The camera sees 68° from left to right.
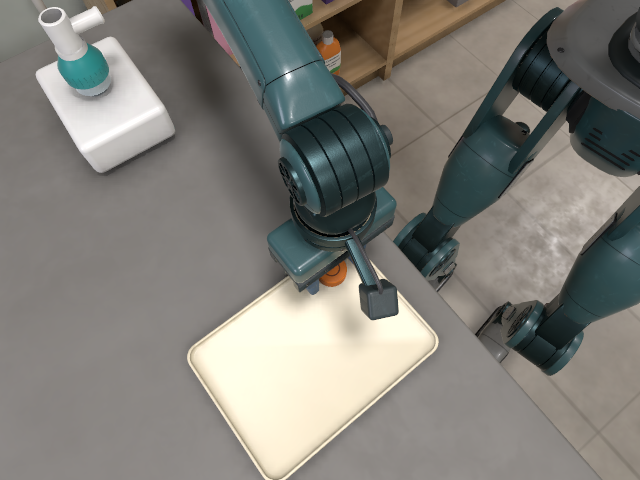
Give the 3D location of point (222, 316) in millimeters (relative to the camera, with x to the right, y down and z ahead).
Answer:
(-106, 83, 511)

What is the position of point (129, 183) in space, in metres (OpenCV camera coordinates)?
(-0.235, -0.070, 0.583)

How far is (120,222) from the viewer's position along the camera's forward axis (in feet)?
1.839

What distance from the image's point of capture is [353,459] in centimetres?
45.2

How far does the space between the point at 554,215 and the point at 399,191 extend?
0.492 meters

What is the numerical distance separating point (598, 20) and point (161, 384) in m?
0.663

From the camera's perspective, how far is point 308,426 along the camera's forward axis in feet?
1.511

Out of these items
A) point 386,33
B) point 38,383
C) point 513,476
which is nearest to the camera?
point 513,476

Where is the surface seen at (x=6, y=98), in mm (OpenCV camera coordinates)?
(-426, -192, 641)

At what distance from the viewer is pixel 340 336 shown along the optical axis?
0.497m

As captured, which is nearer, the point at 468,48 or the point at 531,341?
the point at 531,341

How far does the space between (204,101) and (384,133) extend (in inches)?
15.55

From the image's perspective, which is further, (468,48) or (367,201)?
(468,48)

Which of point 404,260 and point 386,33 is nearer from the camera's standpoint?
point 404,260

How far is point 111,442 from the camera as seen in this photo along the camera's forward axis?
46.1cm

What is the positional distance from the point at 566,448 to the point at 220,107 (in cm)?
55.6

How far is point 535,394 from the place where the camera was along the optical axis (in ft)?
4.173

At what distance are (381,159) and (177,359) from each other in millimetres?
321

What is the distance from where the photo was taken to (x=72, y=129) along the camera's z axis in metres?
0.544

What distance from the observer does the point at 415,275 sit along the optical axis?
0.528 metres

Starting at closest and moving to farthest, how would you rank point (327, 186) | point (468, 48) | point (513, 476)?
point (327, 186)
point (513, 476)
point (468, 48)

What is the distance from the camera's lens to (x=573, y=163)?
1.573 meters

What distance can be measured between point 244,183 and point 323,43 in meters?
1.060
